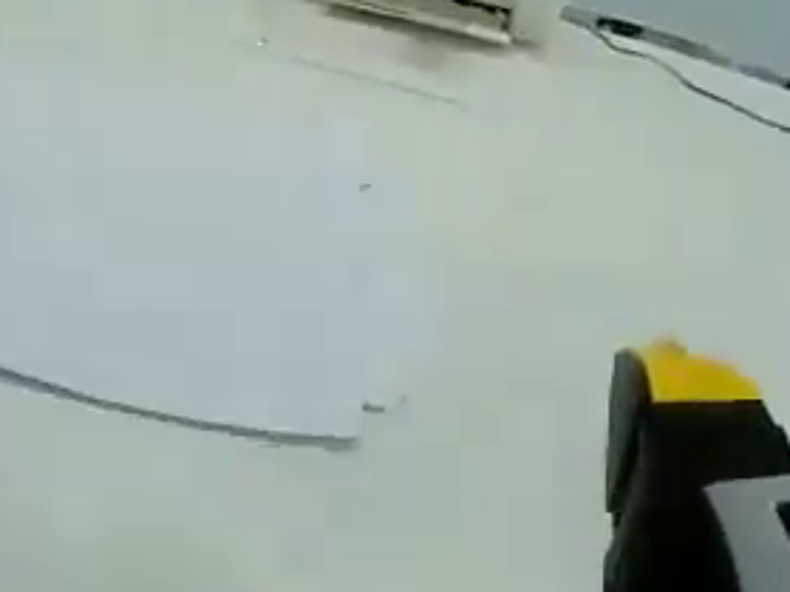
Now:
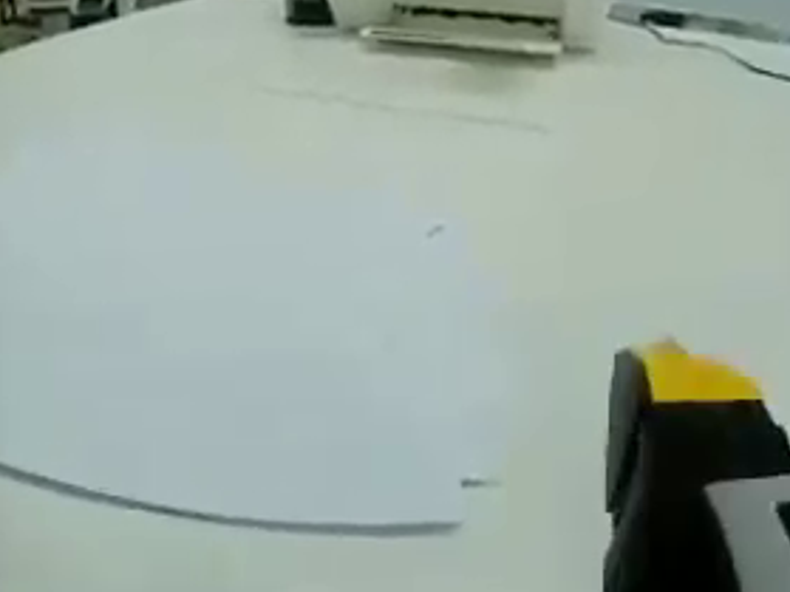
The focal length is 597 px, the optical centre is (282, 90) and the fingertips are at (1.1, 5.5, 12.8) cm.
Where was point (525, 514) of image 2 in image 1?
[425, 444]
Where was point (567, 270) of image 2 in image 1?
[488, 241]
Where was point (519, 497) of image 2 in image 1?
[422, 429]
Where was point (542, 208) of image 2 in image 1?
[471, 182]
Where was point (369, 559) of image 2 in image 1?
[277, 464]
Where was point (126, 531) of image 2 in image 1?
[62, 420]
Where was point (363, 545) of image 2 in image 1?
[270, 453]
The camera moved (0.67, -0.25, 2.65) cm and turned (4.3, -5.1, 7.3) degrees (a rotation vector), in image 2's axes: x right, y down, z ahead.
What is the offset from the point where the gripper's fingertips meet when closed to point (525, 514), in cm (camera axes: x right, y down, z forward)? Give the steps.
In image 1: (425, 444)
Lens distortion: too large to triangulate
Depth ≈ 14.6 cm
Right of the camera ≈ 7.9 cm
Down from the camera ≈ 13.8 cm
Offset = (right, down, depth) − fingertips = (7.9, 13.8, 14.6) − (1.1, 5.5, 12.8) = (6.8, 8.3, 1.8) cm
Between the fingers? no
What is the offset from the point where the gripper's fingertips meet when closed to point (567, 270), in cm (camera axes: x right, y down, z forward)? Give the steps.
In image 1: (488, 241)
Lens distortion: too large to triangulate
Depth ≈ 28.0 cm
Right of the camera ≈ 15.1 cm
Down from the camera ≈ 9.5 cm
Offset = (right, down, depth) − fingertips = (15.1, 9.5, 28.0) − (1.1, 5.5, 12.8) = (14.0, 4.0, 15.2) cm
Between the fingers? no
